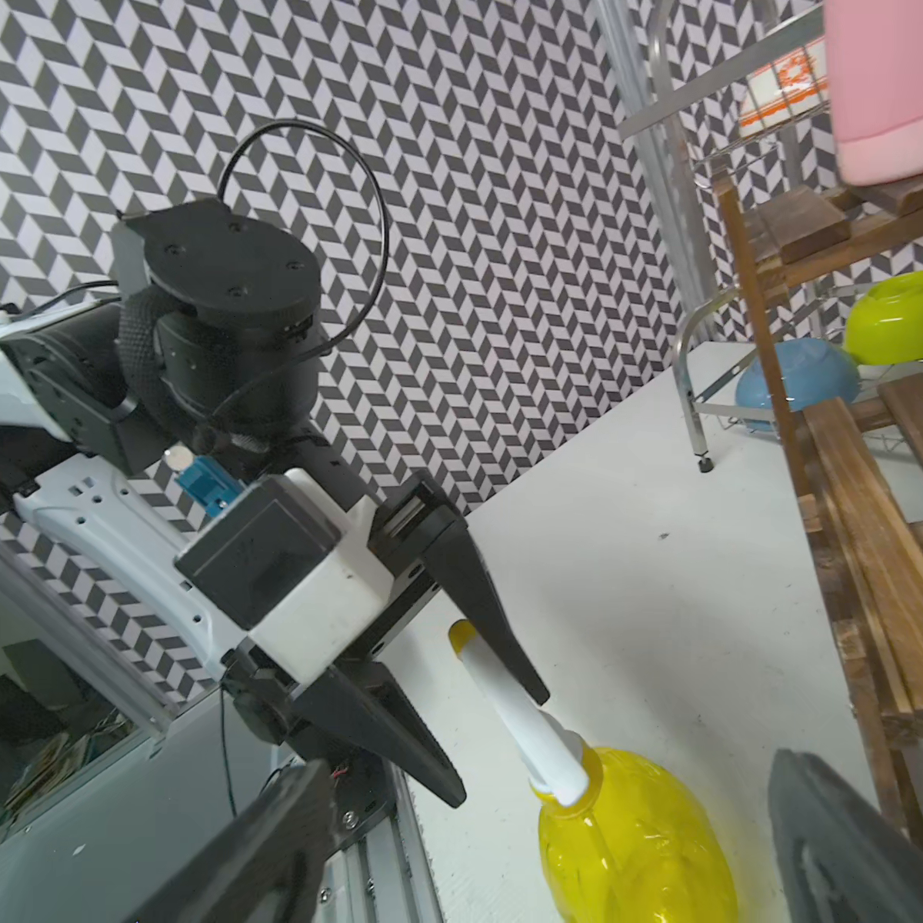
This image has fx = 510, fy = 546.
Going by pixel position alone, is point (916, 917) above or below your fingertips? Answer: below
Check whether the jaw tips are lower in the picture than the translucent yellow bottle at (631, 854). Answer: no
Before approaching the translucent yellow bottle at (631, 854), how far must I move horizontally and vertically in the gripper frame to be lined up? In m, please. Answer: right 0.054 m and down 0.153 m
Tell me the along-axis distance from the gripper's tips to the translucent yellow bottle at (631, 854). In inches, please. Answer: 2.9 in
